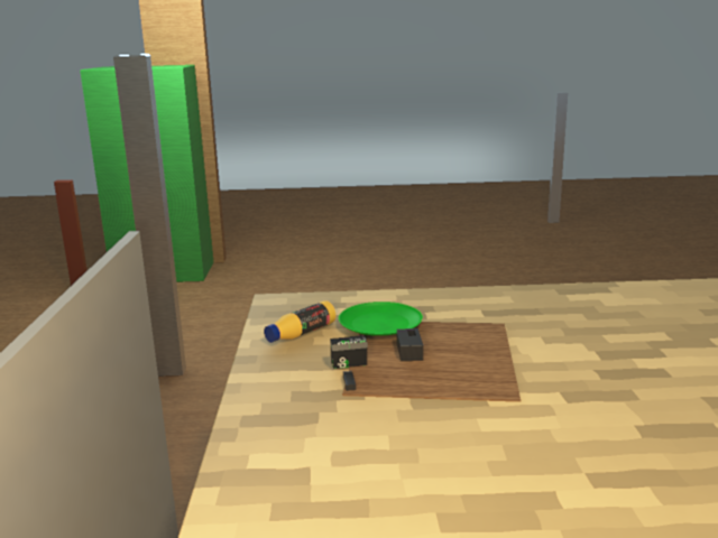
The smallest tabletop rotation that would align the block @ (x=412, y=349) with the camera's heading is 2 deg.
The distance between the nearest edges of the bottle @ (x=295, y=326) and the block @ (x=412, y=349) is 13.7 cm.
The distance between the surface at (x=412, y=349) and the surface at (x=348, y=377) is 12.3 cm.
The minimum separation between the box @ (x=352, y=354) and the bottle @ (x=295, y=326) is 10.8 cm.
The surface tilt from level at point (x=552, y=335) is 0 deg.
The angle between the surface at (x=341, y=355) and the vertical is 0 deg.
